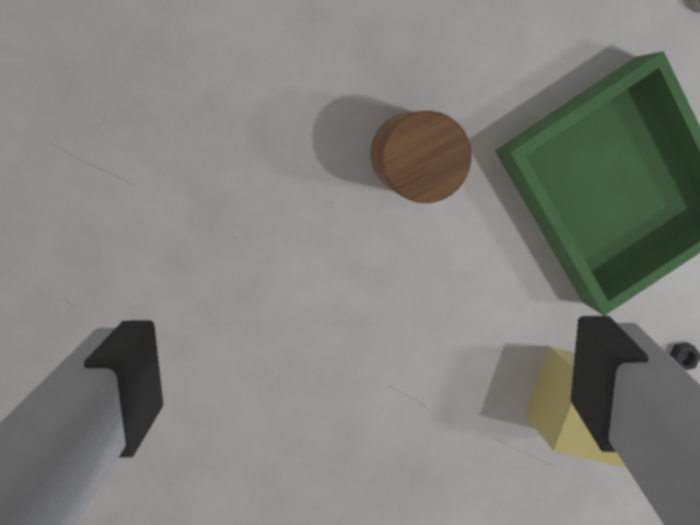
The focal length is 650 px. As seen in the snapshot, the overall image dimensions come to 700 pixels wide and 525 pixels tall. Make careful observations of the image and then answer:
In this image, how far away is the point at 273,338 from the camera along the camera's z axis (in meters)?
0.400

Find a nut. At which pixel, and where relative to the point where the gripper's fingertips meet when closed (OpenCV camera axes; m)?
(691, 357), offset (0.224, 0.044, 0.303)

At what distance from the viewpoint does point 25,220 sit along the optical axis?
37.2cm

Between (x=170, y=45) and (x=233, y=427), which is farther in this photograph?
(x=233, y=427)

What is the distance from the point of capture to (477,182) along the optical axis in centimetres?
39.1

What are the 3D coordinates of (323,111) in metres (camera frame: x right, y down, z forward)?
(-0.015, -0.087, 0.374)

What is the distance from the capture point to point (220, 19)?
359 millimetres

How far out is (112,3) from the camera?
0.353 m

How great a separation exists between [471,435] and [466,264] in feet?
0.381

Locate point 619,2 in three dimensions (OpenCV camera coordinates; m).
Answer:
(0.158, -0.152, 0.377)

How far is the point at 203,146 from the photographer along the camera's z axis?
1.222 feet

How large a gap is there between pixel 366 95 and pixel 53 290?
213 mm

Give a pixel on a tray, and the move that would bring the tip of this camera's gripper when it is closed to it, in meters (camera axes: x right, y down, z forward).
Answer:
(622, 183), offset (0.166, -0.068, 0.275)

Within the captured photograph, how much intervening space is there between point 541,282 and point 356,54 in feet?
0.593

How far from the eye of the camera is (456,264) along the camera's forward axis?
0.401m

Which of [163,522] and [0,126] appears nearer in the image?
[0,126]

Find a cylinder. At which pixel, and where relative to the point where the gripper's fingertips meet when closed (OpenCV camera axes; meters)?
[421,155], offset (0.034, -0.074, 0.214)

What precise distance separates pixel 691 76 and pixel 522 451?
261 millimetres

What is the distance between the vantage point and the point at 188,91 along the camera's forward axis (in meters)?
0.365

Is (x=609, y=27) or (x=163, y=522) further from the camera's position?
(x=163, y=522)
